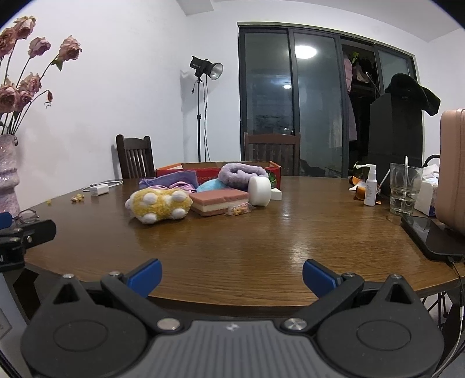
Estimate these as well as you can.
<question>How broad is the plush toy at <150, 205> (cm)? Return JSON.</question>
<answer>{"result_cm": 5.3}</answer>
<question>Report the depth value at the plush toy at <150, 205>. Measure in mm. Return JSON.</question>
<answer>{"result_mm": 337}</answer>
